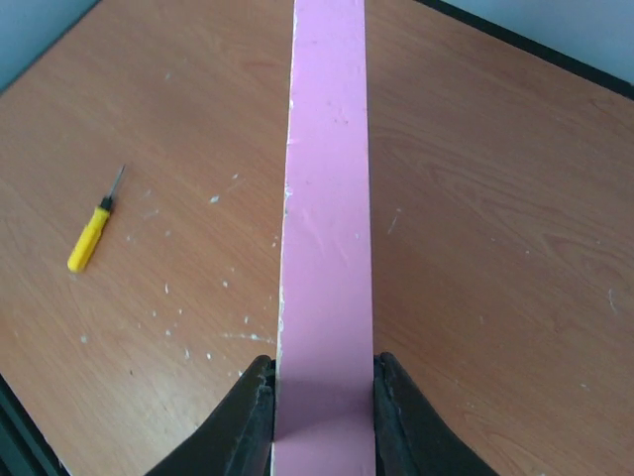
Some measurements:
From the look of it, the screwdriver at [91, 236] is 47.8 centimetres from the camera.
The camera is separated from the scuffed desk at [495, 248] by 40.0 centimetres.
Seen from the camera, the spot at pixel [445, 342] lies at a depth of 38.0 centimetres.
In the real scene, the scuffed desk at [495, 248] and the screwdriver at [91, 236] are separated by 47.2 centimetres, point to point.
The z-distance from the camera to the spot at pixel [70, 55] is 60.9 centimetres.
From the look of it, the spot at pixel [318, 386] is 8.3 centimetres from the camera.
